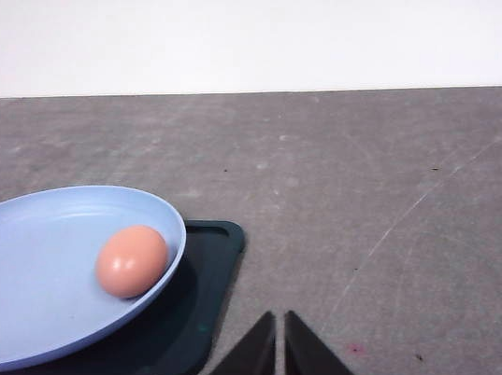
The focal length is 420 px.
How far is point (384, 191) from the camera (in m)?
0.415
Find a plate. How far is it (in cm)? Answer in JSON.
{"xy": [40, 305], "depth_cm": 29.8}
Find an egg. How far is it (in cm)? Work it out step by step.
Position in the image: (132, 260)
Edge pixels: (103, 289), (159, 234)
Span in the image = √((159 - 103)² + (289 - 234)²) = 78 px
True span ≈ 5.1 cm
Distance from the camera = focal length · true span / span in the image = 420 · 5.1 / 78 = 27.5 cm
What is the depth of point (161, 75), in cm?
71.3
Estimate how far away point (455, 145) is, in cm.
49.5
